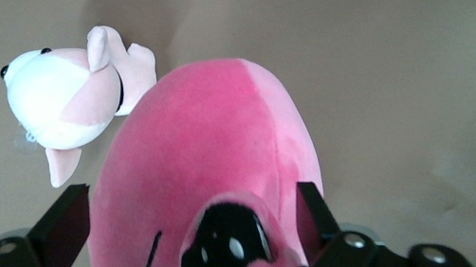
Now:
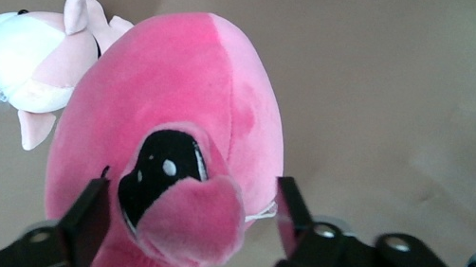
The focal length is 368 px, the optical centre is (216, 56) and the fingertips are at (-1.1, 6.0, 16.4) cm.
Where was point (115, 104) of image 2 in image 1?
[161, 166]
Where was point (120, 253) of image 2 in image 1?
out of view
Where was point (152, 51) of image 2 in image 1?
[192, 108]
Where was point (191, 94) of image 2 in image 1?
[238, 154]
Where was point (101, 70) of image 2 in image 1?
[142, 127]
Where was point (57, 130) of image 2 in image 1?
[98, 184]
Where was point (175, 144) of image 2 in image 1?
[238, 220]
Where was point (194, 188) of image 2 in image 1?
out of view
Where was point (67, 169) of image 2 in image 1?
[117, 231]
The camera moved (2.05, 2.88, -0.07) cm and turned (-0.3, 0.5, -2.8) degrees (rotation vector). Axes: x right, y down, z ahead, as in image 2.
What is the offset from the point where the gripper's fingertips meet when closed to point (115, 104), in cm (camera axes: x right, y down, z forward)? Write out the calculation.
Same point in image 1: (161, 166)
Lens distortion: small
With the camera's turn undone = (161, 166) rotated by (0.3, -0.5, 2.8) degrees = (153, 161)
Parallax in y = 161 - 104 = 57 px
Pixels from centre = 161 - 56 = 105 px
Depth = (focal length * move down - pixels from centre * move ahead) / parallax = (368 * 2.88 - 105 * (-0.07)) / 57 = (1059.84 - (-7.35)) / 57 = 1067.19 / 57 = 18.7 cm
Right of the camera = (x - centre x) * depth / focal length = (115 - 216) * 18.7 / 368 = -5.1 cm
Down from the camera = (y - centre y) * depth / focal length = (104 - 56) * 18.7 / 368 = 2.4 cm
From the fingertips = (right, down, depth) - fingertips = (-5.1, 2.4, 18.7) - (-1.1, 6.0, 16.4) = (-4.0, -3.6, 2.3) cm
Would the fingertips close on that exact spot? no
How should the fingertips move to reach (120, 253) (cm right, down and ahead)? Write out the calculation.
Same point in image 1: out of view, so can't triangulate
Depth: about 14.7 cm
Right of the camera = (x - centre x) * depth / focal length = (120 - 216) * 14.7 / 368 = -3.8 cm
Down from the camera = (y - centre y) * depth / focal length = (253 - 56) * 14.7 / 368 = 7.9 cm
From the fingertips = (right, down, depth) - fingertips = (-3.8, 7.9, 14.7) - (-1.1, 6.0, 16.4) = (-2.7, 1.9, -1.7) cm
Would the fingertips close on that exact spot? maybe
